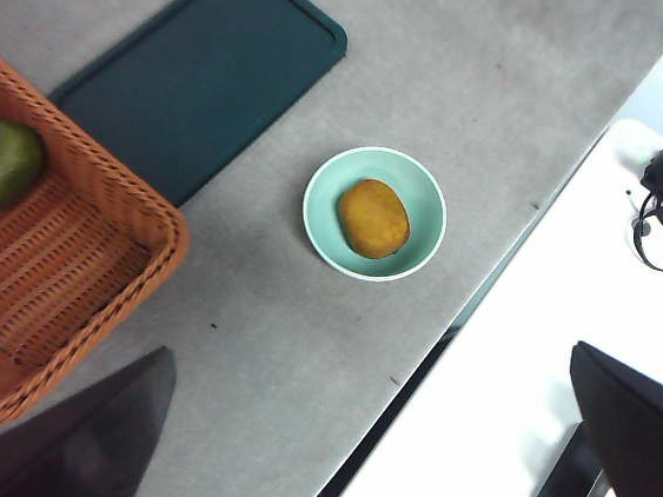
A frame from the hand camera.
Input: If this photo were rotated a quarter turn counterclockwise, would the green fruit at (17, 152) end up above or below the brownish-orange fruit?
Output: below
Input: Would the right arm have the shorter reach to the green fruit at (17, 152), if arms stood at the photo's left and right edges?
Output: no
